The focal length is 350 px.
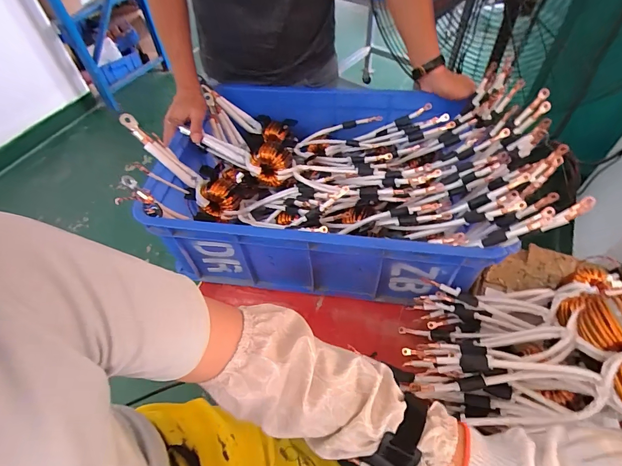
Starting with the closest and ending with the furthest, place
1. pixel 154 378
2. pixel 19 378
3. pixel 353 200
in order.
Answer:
pixel 19 378, pixel 154 378, pixel 353 200

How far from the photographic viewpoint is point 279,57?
776mm

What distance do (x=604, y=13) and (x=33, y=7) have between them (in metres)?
2.810

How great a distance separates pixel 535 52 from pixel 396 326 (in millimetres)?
1438

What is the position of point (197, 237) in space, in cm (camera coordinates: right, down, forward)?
(-19.5, 0.8, 59.8)

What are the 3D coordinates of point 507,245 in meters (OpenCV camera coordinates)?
(0.284, 0.019, 0.503)

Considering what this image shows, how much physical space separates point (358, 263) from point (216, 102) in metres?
0.502

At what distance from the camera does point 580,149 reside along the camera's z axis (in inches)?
60.68

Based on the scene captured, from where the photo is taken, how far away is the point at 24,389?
0.542 ft

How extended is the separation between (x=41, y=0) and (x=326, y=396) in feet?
8.677

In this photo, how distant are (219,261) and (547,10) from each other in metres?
1.625

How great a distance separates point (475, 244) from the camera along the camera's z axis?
51.6 cm

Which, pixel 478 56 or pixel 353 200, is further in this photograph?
pixel 478 56

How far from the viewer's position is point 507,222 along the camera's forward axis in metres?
0.523

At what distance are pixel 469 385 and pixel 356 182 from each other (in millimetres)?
411

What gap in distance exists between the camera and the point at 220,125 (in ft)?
2.660

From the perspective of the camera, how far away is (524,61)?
1490 mm

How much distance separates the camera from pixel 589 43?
144.5 centimetres

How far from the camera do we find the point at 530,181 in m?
0.504

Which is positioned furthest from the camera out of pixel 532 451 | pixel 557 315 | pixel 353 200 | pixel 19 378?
pixel 353 200

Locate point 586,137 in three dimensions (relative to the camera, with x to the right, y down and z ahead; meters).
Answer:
(1.205, -0.420, 1.521)

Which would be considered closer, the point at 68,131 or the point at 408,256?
the point at 408,256

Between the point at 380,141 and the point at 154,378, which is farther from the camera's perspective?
the point at 380,141
